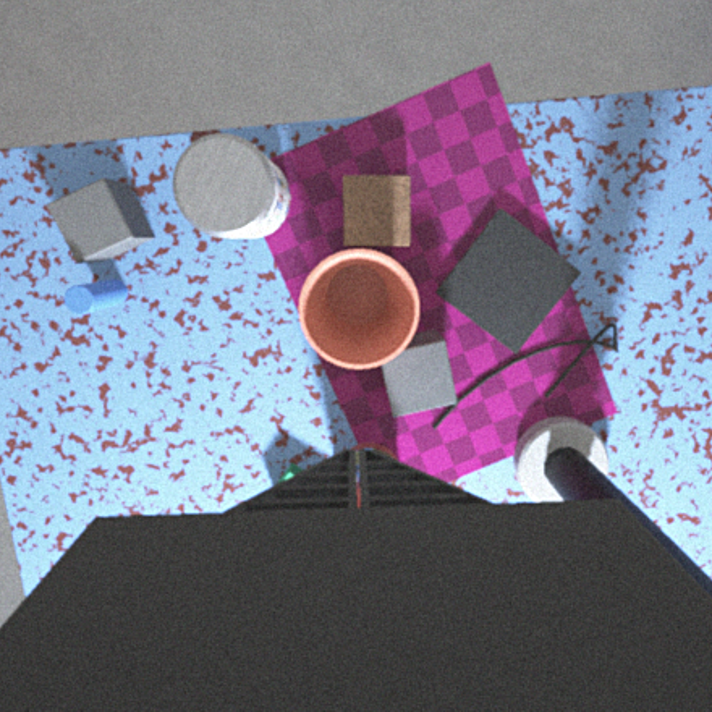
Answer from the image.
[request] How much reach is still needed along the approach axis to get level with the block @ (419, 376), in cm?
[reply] Approx. 31.1 centimetres.
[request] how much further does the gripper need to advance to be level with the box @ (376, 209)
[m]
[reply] Approximately 0.350 metres.
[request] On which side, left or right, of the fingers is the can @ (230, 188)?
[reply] It's left for the can @ (230, 188).
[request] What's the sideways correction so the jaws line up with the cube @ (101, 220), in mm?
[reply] It comes to 208 millimetres left.
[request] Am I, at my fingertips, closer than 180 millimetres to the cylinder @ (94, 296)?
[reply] No.
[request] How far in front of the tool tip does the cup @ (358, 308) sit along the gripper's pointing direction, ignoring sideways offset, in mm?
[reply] Around 366 millimetres to go.
